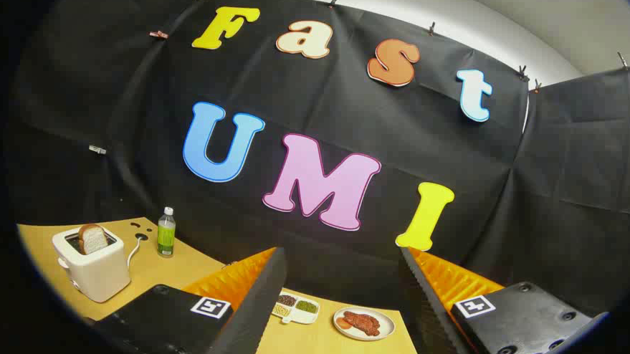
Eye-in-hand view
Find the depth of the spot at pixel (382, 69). 77.1 centimetres
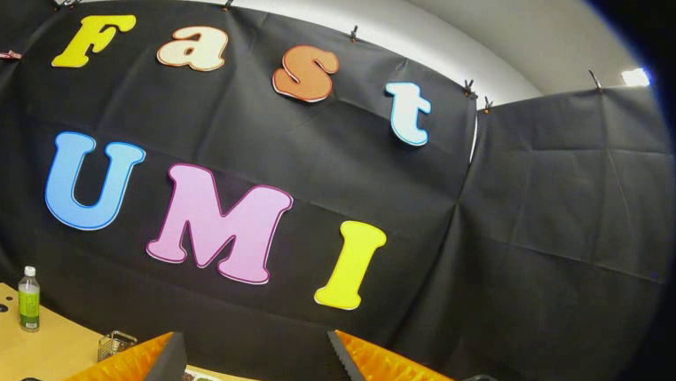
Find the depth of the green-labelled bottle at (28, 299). 33.6 centimetres
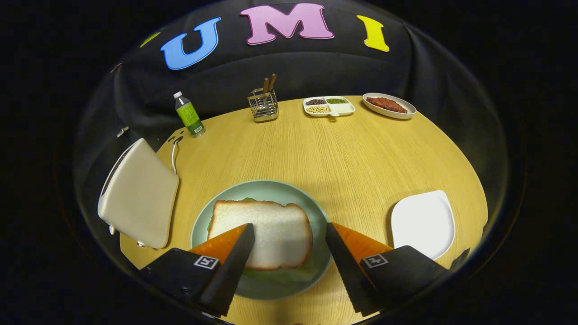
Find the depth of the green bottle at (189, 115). 40.9 centimetres
